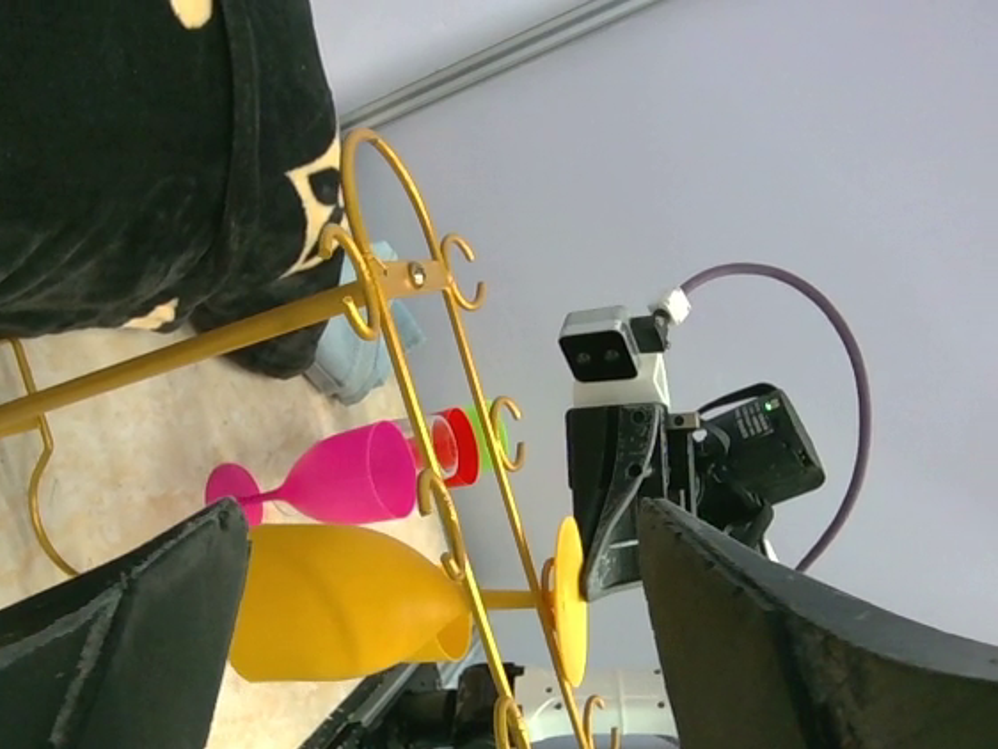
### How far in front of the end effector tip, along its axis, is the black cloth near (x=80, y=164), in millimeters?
Roughly 228 millimeters

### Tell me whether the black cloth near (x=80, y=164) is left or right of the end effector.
Left

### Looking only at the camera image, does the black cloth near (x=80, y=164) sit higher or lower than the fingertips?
Higher

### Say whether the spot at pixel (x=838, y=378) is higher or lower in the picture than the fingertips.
Higher

